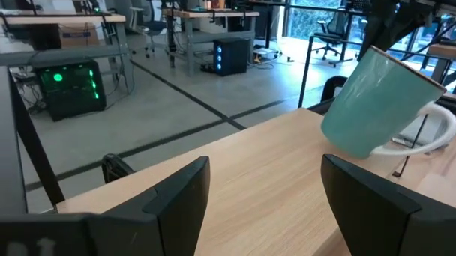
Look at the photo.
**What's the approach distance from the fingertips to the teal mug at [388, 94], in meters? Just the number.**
0.172

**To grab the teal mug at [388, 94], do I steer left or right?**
right

